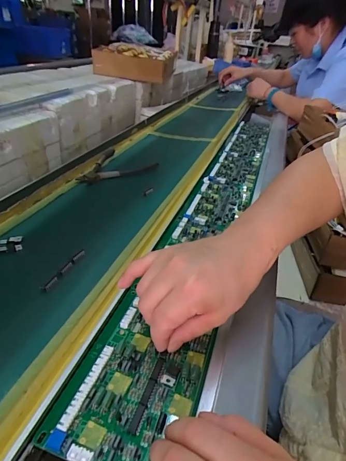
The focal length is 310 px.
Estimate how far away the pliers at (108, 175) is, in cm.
57.4
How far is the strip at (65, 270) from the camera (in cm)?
33.4
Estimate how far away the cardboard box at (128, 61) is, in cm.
113.9
